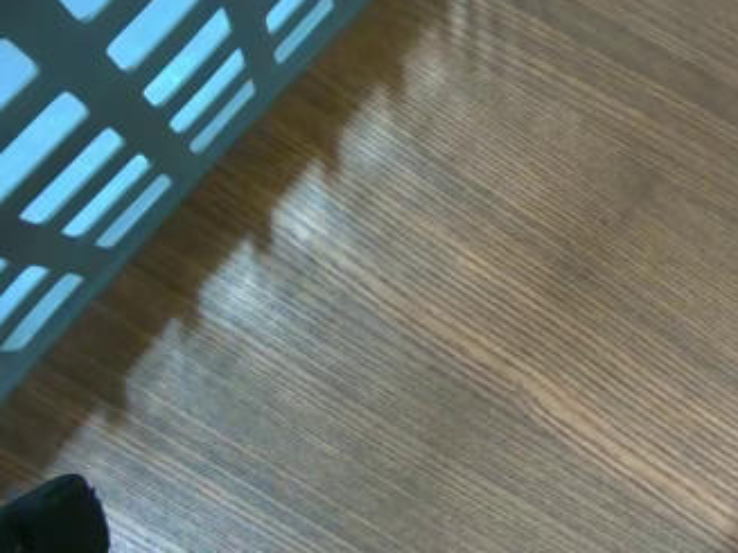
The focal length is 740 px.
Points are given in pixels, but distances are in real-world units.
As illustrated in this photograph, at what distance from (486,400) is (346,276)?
65 millimetres

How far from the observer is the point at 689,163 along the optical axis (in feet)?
0.85

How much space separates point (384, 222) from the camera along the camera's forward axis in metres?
0.27

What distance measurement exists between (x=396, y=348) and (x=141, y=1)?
0.471 ft

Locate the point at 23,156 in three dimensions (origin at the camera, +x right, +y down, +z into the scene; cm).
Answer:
(-6.7, -2.4, 15.6)

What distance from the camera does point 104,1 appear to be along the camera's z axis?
0.465 feet

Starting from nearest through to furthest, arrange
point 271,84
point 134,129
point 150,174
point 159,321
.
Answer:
1. point 134,129
2. point 150,174
3. point 271,84
4. point 159,321

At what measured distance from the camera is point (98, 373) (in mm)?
265

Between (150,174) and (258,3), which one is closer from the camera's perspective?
(258,3)

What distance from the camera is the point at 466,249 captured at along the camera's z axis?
0.857 feet

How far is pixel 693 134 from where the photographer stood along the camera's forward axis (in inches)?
10.30

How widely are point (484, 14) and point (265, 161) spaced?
100 millimetres

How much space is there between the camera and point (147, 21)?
6.24 inches

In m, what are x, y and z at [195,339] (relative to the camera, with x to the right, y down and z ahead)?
(-0.058, 0.021, 0.264)

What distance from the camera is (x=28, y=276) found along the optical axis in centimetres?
19.6

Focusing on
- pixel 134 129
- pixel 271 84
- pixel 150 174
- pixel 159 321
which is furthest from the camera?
pixel 159 321

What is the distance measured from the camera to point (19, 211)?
0.17 m

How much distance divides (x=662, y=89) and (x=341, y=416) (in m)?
0.17

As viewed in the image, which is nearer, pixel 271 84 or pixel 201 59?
pixel 201 59

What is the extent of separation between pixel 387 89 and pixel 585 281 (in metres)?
0.10

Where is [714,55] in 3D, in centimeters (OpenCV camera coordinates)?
(13.5, -8.7, 26.6)

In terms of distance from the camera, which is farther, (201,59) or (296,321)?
(296,321)
